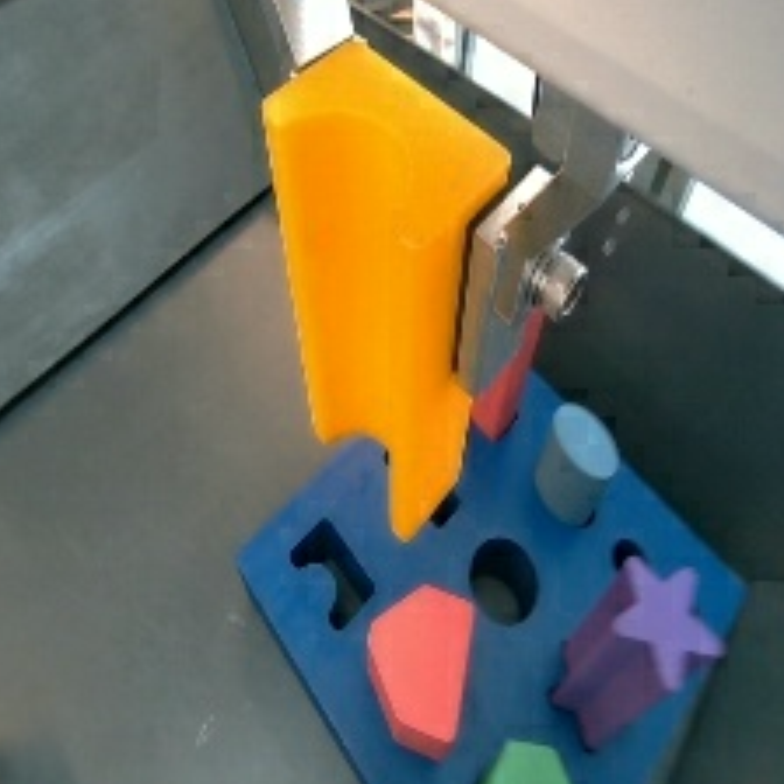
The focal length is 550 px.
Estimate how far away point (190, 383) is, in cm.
46.3
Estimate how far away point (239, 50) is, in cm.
55.1
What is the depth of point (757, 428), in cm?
34.8
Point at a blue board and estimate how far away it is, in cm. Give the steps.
Position in the image: (516, 670)
Edge pixels: (354, 767), (641, 480)
Size in pixels = √((641 − 354)² + (767 − 480)²) = 406 px
Real size ≈ 23.3 cm
Depth = focal length × real size / size in pixels = 550 × 23.3 / 406 = 31.6 cm
